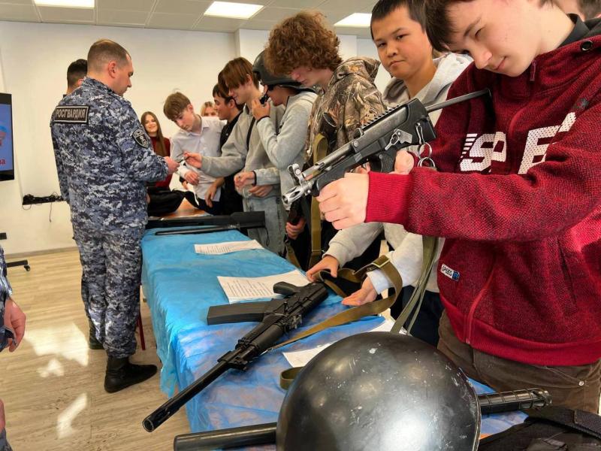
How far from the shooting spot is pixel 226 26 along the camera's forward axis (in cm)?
669

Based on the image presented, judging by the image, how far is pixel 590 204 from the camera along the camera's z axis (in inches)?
23.0

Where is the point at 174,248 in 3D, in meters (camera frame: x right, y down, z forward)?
(-0.61, 0.11, 2.08)

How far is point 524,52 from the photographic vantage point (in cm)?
69

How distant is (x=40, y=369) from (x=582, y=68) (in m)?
3.15

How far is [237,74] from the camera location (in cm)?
280

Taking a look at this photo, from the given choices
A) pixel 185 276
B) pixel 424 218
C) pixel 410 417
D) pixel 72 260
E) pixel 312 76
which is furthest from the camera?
pixel 72 260

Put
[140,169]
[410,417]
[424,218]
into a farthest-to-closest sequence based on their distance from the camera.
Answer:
[140,169], [424,218], [410,417]

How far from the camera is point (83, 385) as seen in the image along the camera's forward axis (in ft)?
8.24

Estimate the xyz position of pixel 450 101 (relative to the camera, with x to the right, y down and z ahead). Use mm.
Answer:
(303, -250, 864)

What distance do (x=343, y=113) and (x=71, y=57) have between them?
6.12 metres

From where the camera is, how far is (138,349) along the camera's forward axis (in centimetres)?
296

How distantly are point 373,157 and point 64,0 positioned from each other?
5927 millimetres

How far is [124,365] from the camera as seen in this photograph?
8.24 ft

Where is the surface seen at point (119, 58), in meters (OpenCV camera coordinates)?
(-1.00, -0.92, 2.35)

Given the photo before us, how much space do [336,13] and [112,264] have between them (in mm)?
5428

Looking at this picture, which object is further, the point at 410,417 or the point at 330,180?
the point at 330,180

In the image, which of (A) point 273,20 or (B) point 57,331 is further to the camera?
(A) point 273,20

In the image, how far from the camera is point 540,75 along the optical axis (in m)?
0.72

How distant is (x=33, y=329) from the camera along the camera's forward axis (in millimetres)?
3303

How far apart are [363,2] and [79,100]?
193 inches

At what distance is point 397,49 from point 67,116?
1.73m

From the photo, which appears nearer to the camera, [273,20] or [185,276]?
[185,276]
